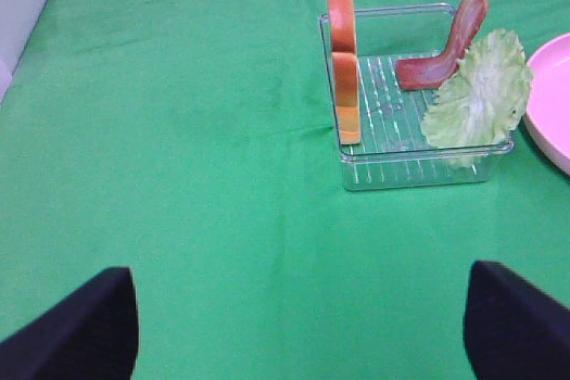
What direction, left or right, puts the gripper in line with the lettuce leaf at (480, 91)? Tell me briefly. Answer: The answer is right.
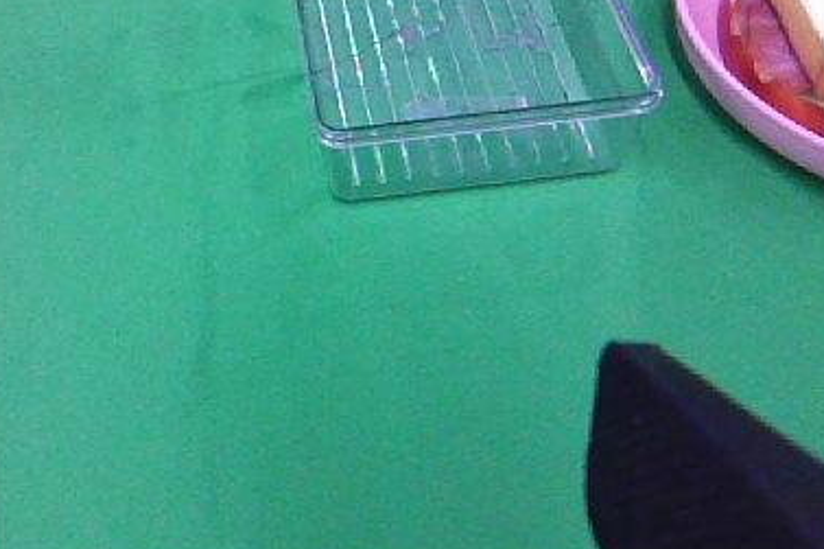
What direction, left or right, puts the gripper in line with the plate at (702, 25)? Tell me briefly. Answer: The answer is right.
